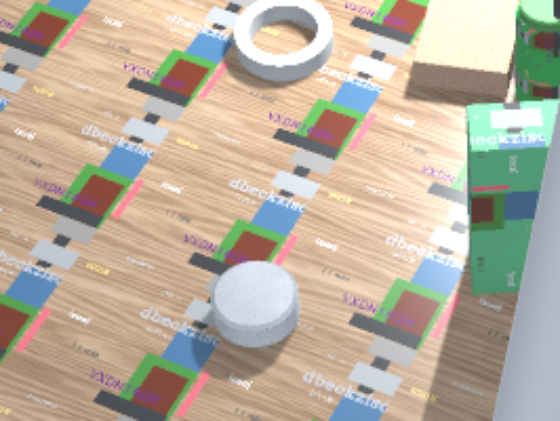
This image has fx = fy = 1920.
the can @ (255,304) camera range: 185 cm
range to the spot at pixel (241,308): 185 cm
the spot at pixel (264,253) depth from viewpoint: 193 cm
viewer distance to the spot at pixel (546,53): 194 cm
camera-to-spot at pixel (135,417) distance: 182 cm
the spot at pixel (264,253)–the can @ (255,304) distance: 9 cm
